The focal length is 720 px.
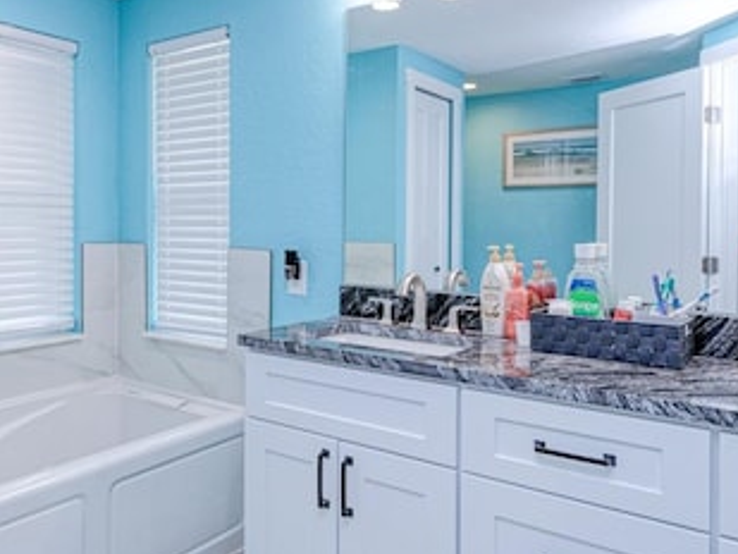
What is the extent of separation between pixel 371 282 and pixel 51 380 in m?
1.54

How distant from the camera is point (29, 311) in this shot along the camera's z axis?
9.82ft

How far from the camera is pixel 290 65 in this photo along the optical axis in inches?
113

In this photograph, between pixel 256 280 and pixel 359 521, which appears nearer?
pixel 359 521

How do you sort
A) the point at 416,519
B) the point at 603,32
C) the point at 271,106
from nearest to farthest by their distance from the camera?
the point at 416,519 < the point at 603,32 < the point at 271,106

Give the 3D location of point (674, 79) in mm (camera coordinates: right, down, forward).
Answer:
(803, -529, 2200)

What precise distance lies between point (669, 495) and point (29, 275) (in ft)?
8.46

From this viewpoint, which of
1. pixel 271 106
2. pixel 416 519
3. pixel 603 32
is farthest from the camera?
pixel 271 106

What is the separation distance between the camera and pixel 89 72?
3.24 m

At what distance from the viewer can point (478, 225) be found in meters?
2.49

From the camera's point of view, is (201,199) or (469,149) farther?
(201,199)

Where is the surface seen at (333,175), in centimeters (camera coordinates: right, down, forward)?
(-15, -38, 280)

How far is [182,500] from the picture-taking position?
2528 millimetres

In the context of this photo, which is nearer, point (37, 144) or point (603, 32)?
point (603, 32)

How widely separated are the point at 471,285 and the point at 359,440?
828 mm

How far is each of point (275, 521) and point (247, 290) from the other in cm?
120

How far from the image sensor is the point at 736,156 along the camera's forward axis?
2.11 m

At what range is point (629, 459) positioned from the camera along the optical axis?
156 cm

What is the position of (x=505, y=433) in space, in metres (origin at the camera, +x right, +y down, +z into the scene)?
(0.29, 0.35, 1.69)

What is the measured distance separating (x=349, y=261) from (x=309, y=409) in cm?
87

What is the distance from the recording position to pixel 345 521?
1.92 metres

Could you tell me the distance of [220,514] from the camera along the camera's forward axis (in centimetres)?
273

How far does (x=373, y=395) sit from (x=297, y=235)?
1.17m
